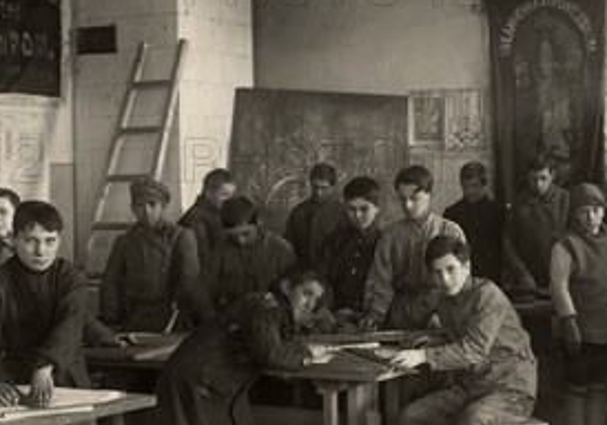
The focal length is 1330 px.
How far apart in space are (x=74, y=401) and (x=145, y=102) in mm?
5684

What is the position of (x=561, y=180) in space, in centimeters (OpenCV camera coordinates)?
(198, -25, 1013)

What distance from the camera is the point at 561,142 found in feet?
33.4

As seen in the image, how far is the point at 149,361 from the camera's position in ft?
21.9

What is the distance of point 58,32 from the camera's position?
1072 cm

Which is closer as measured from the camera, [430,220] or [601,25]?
[430,220]

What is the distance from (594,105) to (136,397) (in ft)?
19.2

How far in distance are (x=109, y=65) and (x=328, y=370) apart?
522 cm

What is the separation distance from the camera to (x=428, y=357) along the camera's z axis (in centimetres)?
614

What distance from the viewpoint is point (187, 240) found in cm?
781

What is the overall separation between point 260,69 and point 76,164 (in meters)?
1.83

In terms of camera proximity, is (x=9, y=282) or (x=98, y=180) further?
(x=98, y=180)

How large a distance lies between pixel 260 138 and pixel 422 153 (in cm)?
132

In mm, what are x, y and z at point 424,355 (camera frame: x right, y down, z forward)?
(560, 664, 6149)

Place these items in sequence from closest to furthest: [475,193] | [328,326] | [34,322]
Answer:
[34,322] → [328,326] → [475,193]

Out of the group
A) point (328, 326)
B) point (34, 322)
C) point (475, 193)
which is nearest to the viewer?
point (34, 322)

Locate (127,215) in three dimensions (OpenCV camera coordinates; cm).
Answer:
(-137, 3, 1053)

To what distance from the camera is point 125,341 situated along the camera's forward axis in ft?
23.4

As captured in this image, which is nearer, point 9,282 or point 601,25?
point 9,282

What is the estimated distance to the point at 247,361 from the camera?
593cm

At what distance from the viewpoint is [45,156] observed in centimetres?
1061

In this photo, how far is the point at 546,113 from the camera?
10.3m

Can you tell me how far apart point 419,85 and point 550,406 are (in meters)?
3.29
